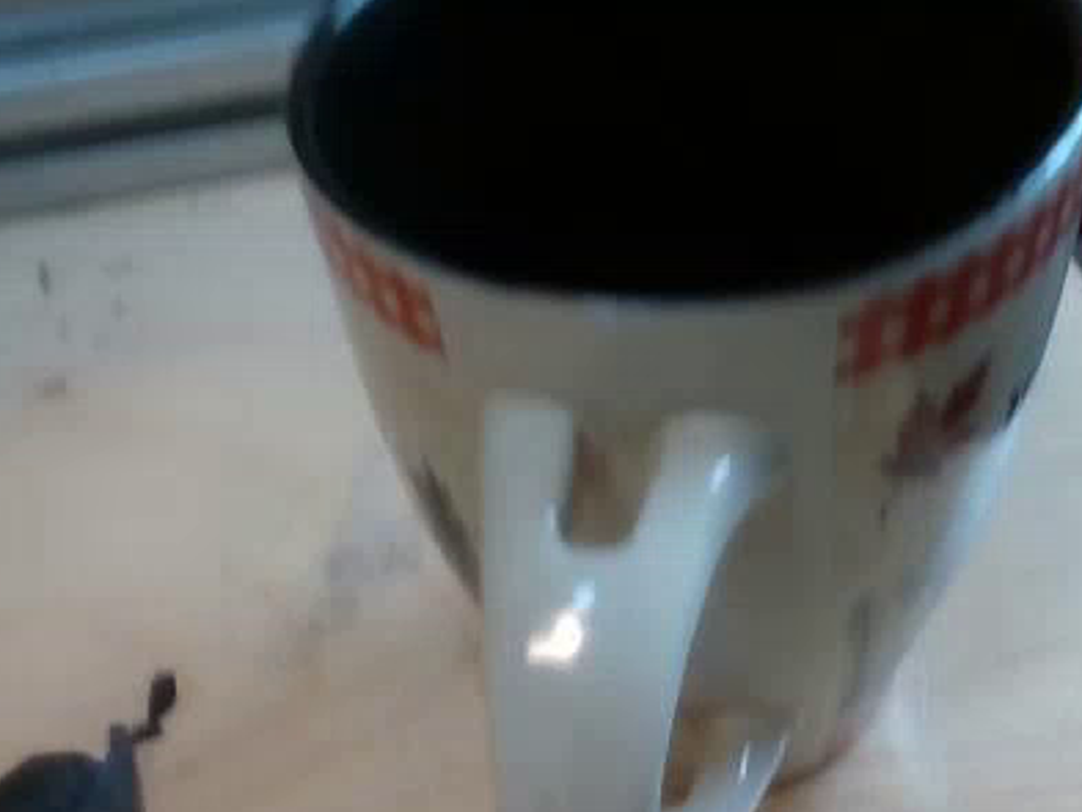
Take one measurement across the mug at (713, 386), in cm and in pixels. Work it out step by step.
True span ≈ 7.0 cm
Opposite edges: (408, 478), (1062, 282)
Span in the image = √((1062 - 408)² + (478 - 282)²) = 683 px
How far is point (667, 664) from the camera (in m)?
0.149
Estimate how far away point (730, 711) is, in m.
0.194
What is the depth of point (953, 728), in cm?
23.5
